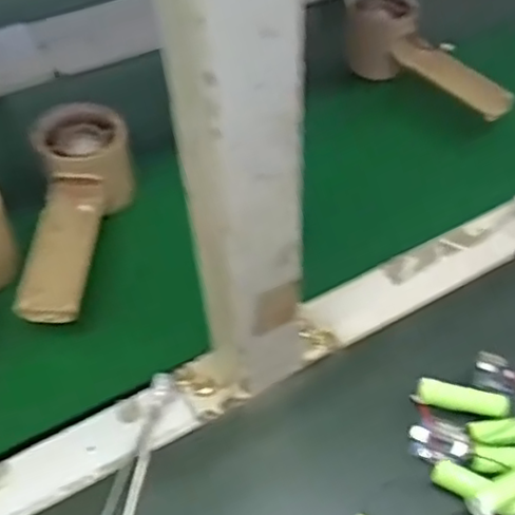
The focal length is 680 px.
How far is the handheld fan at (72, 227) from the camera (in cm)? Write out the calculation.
Endpoints: (87, 102), (65, 324)
Real span ≈ 14.1 cm
Span in the image = √((87 - 65)² + (324 - 102)²) = 223 px
Distance = focal length · real span / span in the image = 680 · 14.1 / 223 = 43.0 cm
